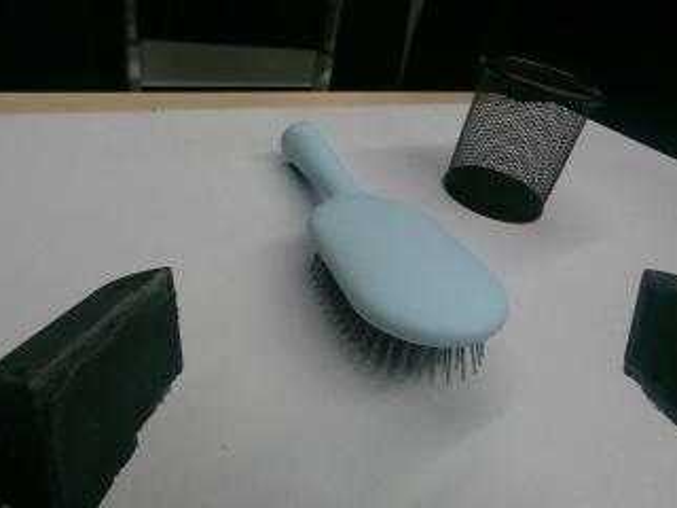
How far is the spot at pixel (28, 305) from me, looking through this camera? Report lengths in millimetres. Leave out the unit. 195
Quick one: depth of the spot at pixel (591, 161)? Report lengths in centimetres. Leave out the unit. 50.0
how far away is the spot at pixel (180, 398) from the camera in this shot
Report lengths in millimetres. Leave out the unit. 174
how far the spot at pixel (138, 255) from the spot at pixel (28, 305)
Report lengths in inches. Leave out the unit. 2.1
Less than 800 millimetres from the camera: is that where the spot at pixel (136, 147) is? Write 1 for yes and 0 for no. 1
